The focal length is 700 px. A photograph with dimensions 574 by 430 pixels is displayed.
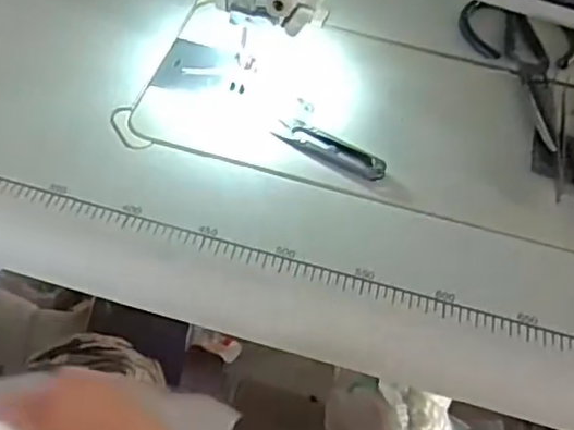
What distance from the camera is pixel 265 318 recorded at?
41.3cm

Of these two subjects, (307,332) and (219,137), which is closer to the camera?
(307,332)

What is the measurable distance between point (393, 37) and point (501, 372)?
0.312 meters

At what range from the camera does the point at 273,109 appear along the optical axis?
1.701 feet

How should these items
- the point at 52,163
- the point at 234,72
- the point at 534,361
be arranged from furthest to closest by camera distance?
the point at 234,72, the point at 52,163, the point at 534,361

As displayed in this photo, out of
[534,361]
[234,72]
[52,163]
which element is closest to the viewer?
[534,361]

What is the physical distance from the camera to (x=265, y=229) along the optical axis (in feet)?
1.454

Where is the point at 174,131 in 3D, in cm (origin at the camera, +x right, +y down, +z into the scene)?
(-8.0, -6.0, 49.3)

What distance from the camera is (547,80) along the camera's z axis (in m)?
0.563

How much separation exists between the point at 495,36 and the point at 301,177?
244 millimetres

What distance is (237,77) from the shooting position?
535mm

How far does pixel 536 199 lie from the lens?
0.487 meters

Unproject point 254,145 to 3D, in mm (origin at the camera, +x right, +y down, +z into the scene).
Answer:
(-23, -50, 494)

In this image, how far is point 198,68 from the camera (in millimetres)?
537

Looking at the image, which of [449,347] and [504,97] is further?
[504,97]

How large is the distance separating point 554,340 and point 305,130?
0.220 metres

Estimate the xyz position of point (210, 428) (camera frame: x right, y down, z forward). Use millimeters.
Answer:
(-63, 176, 572)

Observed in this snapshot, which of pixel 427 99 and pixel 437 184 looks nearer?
pixel 437 184

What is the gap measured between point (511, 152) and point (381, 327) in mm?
190

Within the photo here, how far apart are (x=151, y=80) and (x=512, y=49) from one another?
30.2 cm

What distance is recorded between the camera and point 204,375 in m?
1.152

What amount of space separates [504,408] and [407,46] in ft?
1.043

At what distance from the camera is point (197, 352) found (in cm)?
115.9
